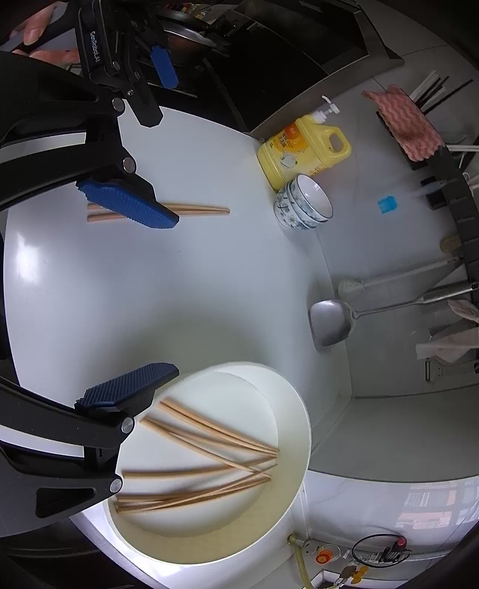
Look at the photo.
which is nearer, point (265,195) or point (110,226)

point (110,226)

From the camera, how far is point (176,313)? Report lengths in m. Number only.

0.285

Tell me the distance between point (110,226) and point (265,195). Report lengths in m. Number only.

0.358

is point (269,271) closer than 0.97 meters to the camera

yes

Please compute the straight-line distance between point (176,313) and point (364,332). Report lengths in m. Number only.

0.424

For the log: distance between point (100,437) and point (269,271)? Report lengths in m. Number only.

0.396

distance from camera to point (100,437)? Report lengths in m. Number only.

0.056

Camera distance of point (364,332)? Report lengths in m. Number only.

0.455

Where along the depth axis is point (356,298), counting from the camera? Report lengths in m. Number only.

0.454

